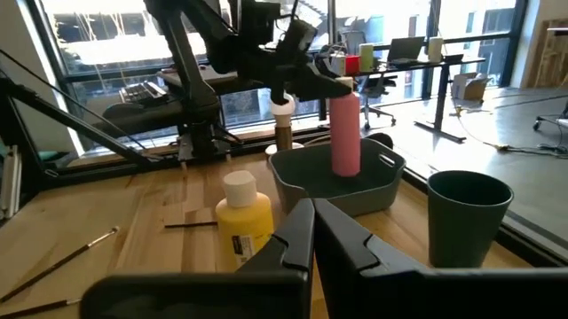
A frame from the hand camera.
### If the gripper always grabs whichever remaining object is closest to the camera, would it grab the pink bottle at (343, 105) earlier than the yellow bottle at (243, 211)?
No

### If a detector's box for the pink bottle at (343, 105) landed squarely on the yellow bottle at (243, 211), is the box displaced to the left or right of where it belongs?
Left

### Is the yellow bottle at (243, 211)'s pixel column index in the image higher than the pink bottle at (343, 105)'s?
No

### A robot must accept the correct claim about distance to the camera. Which does it accept: the pink bottle at (343, 105) is nearer or the yellow bottle at (243, 211) is nearer?
The yellow bottle is nearer

### Zoomed in at the bottom of this image and scrolling up, which of the pink bottle at (343, 105) or the yellow bottle at (243, 211) comes into view first?
The yellow bottle

